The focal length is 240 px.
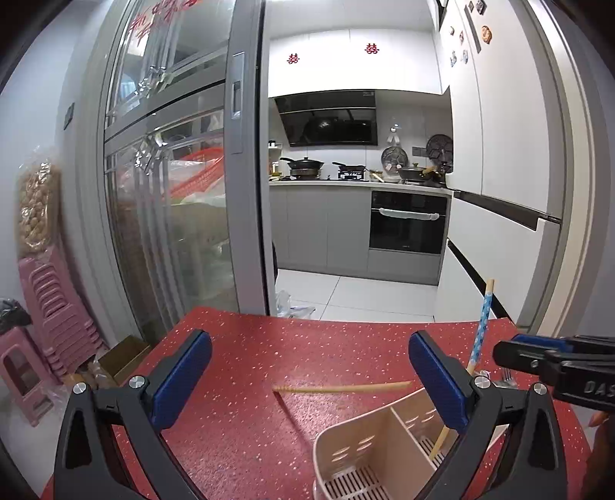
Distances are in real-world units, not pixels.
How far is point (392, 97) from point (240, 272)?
2.035m

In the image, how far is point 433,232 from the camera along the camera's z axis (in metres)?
1.629

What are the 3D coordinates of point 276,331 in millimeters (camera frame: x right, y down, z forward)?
(-66, 133, 446)

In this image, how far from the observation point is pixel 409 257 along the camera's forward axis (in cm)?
175.6

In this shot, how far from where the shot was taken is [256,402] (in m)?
0.284

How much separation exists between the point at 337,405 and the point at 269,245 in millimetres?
344

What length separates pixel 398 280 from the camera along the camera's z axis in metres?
1.857

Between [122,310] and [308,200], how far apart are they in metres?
1.529

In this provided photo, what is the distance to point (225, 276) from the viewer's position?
2.203ft

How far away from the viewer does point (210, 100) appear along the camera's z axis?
14.79 inches

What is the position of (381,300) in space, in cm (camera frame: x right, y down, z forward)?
(50.7, 26.6, 162.7)

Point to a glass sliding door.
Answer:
(173,200)

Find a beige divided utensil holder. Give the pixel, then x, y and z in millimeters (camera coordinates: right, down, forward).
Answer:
(369, 454), at (53, 171, 156)

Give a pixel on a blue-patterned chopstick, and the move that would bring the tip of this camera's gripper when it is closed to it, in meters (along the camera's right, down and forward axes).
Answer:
[481, 331], offset (0.152, 0.026, 0.034)

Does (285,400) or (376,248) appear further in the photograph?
(376,248)

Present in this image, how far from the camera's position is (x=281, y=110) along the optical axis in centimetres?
188.1

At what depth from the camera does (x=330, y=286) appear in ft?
6.037

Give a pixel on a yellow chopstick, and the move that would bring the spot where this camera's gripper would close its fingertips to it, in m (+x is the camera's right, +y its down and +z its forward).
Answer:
(346, 389), offset (0.052, 0.147, 0.173)

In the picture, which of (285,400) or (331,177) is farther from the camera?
(331,177)

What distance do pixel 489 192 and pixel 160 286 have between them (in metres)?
1.131

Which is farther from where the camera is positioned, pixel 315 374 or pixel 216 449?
pixel 315 374
